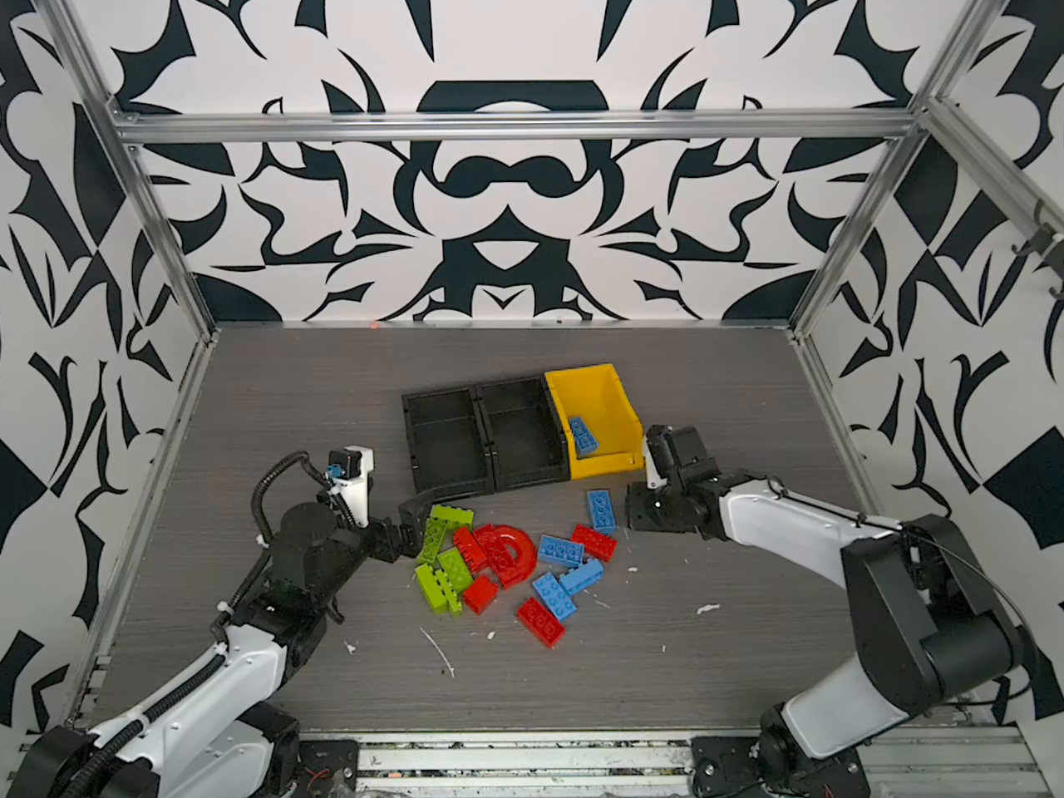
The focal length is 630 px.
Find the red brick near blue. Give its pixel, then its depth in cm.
(595, 543), 93.6 cm
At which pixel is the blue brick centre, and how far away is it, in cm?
(551, 549), 93.0 cm
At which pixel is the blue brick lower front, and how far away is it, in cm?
(549, 588), 89.2 cm
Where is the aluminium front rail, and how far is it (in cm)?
(909, 771), 77.2 cm
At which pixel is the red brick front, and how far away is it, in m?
(533, 614), 0.870 m
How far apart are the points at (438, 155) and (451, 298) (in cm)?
30.9
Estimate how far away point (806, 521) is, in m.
0.57
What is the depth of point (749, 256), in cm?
117.6
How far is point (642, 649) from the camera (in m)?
0.86
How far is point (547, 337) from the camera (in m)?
1.25
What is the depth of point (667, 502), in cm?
80.0
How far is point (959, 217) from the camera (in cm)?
88.6
